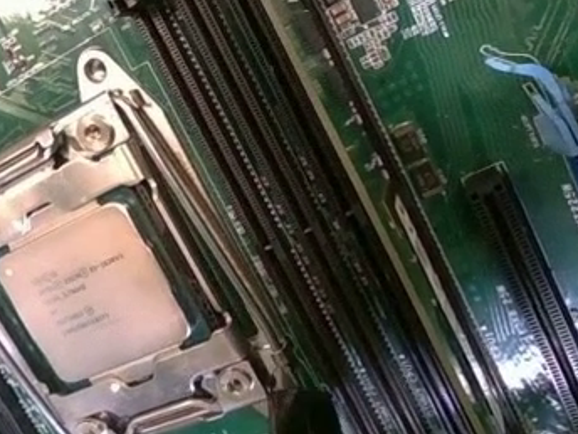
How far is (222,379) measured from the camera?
0.162m

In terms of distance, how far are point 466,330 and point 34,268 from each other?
10.5 cm

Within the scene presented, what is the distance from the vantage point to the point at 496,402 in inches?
6.18

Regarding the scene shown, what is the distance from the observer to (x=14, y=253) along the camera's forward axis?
16.1cm

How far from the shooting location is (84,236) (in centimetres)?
15.5

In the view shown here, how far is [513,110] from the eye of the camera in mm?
138

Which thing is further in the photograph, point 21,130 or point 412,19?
point 21,130

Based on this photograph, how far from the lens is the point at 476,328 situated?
0.154 meters

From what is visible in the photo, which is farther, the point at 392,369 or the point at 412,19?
the point at 392,369

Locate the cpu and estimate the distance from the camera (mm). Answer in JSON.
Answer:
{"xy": [88, 301], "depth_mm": 161}

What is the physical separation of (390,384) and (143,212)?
7.1 cm

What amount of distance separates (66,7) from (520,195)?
10.9cm

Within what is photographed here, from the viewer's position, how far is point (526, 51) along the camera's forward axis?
0.134 m

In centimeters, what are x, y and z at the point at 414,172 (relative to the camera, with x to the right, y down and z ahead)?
(2.7, -1.0, 14.5)

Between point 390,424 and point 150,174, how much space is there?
84 millimetres

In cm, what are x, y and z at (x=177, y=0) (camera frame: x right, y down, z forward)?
(-2.3, -4.5, 13.7)

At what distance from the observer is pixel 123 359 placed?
0.165 m
